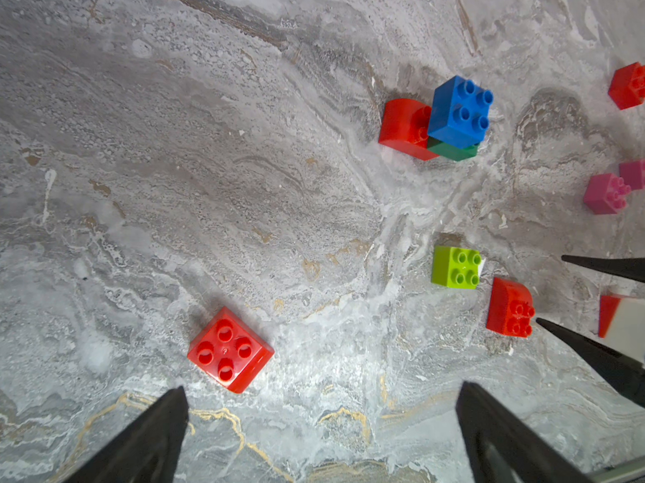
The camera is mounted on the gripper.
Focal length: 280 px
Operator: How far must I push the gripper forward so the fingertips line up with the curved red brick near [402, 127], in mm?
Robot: 158 millimetres.
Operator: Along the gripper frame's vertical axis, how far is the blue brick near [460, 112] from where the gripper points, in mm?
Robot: Up by 74 millimetres.
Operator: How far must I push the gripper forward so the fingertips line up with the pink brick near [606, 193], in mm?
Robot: 221 millimetres.
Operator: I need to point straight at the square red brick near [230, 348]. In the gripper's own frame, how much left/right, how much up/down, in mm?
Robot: Left by 56 millimetres, then down by 46 millimetres.
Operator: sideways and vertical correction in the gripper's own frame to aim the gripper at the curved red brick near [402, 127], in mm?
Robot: Right by 60 millimetres, then up by 62 millimetres.
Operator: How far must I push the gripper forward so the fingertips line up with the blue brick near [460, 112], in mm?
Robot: 124 millimetres.
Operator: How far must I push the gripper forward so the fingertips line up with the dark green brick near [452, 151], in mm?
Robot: 152 millimetres.
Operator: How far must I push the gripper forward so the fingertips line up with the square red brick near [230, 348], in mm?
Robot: 62 millimetres.
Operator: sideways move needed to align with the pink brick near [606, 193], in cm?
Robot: Right by 29.9 centimetres.
